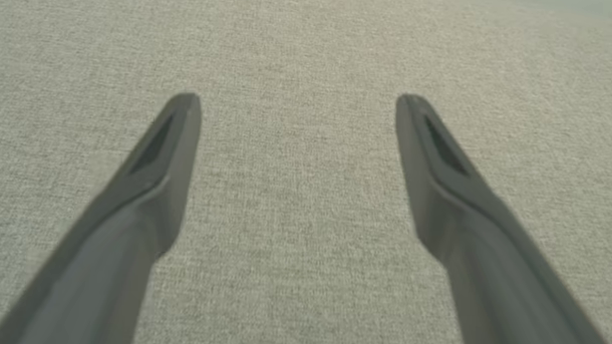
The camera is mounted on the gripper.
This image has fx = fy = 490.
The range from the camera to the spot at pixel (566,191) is 262 mm.
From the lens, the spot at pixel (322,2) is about 358 mm away.
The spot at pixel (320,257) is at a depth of 209 mm.
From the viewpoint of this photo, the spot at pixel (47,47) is 263 mm away.
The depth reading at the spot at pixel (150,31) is 292 mm.
